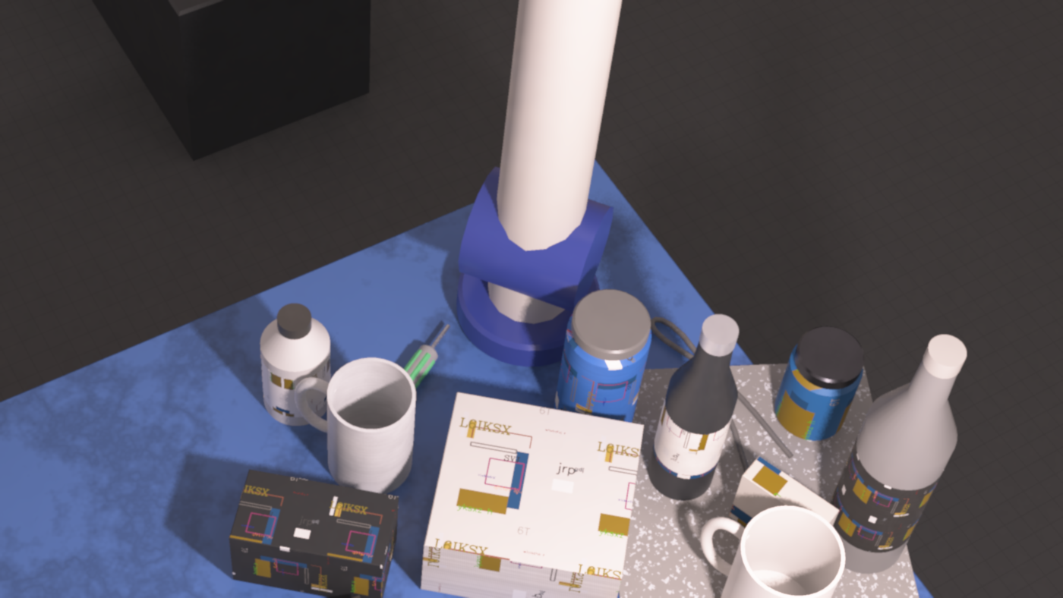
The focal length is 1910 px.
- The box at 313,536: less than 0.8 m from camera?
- No
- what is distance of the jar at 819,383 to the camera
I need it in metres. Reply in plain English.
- The z-distance from the camera to the jar at 819,383 is 1.70 m.
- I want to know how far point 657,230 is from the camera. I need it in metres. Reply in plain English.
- Looking through the camera, point 657,230 is about 2.84 m away.
